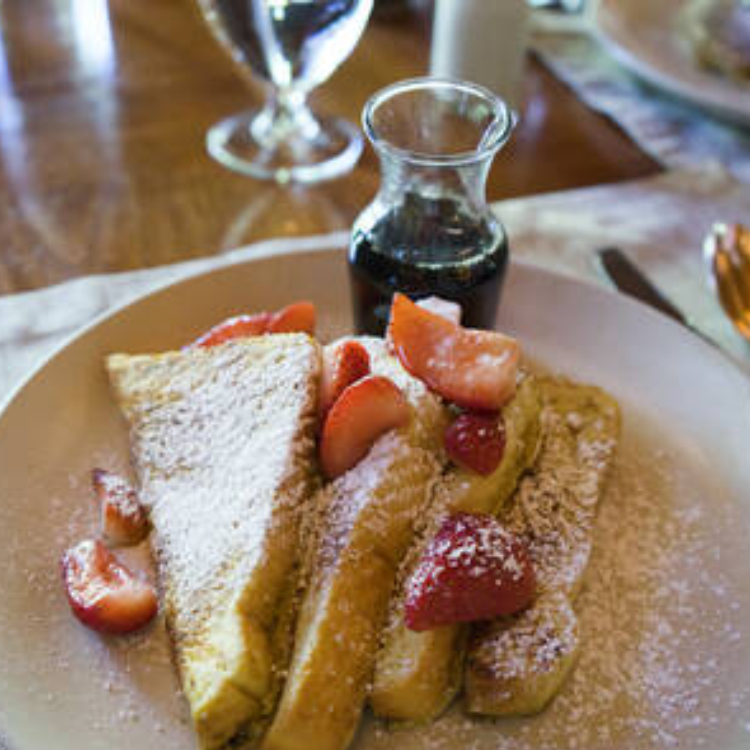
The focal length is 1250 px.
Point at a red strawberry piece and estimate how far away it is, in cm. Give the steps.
Pixel: (453, 357)
Endpoints: (390, 321), (512, 390)
Apparent span = √((512 - 390)² + (390 - 321)²) = 140 px
Real span ≈ 4.0 cm
Depth = focal length · real span / apparent span = 1250 · 4.0 / 140 = 35.7 cm
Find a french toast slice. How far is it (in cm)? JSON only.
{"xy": [354, 578], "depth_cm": 32.5}
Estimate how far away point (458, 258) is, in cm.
39.2
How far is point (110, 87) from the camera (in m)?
0.615
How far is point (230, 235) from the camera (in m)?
0.521
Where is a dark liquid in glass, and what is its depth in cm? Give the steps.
Pixel: (428, 263)
Endpoints: (349, 270), (507, 255)
Apparent span = √((507 - 349)² + (270 - 255)²) = 159 px
Real span ≈ 5.0 cm
Depth = focal length · real span / apparent span = 1250 · 5.0 / 159 = 39.3 cm
